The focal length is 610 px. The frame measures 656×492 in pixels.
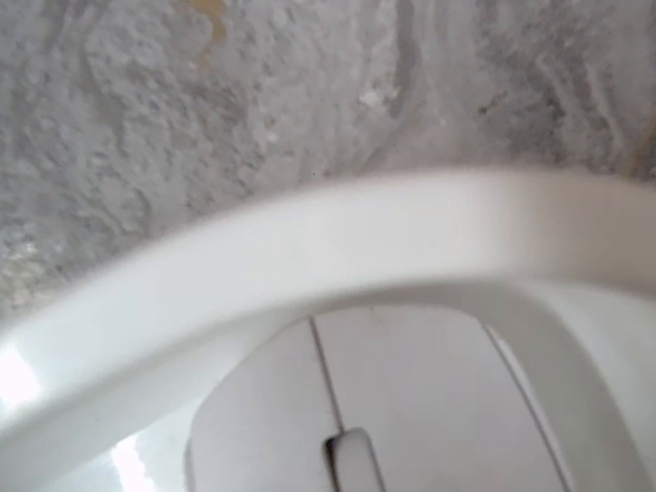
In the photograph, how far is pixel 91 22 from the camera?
0.350 feet

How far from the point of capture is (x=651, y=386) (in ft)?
0.326

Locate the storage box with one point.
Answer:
(453, 198)

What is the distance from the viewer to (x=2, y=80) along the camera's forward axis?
0.109 metres

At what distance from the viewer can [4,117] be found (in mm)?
110

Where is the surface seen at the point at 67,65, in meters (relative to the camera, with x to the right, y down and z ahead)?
(-0.038, -0.025, 0.108)

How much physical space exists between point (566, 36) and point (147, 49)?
6.6cm

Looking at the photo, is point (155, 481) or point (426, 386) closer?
point (426, 386)

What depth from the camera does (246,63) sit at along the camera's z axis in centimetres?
10.4

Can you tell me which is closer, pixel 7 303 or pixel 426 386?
pixel 426 386

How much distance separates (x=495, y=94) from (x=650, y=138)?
2.7cm

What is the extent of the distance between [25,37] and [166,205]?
0.098ft

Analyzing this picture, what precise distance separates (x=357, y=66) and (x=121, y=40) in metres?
0.036

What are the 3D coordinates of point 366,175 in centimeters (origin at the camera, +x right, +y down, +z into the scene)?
(0.7, -1.0, 10.5)

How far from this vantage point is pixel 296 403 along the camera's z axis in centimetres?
8.9

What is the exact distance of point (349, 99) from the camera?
0.103 m

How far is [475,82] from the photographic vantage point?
10.0cm
